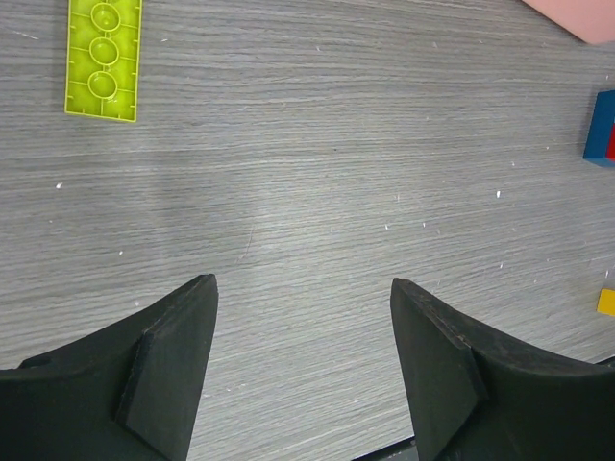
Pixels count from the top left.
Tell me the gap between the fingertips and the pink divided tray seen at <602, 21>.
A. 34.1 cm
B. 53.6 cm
A
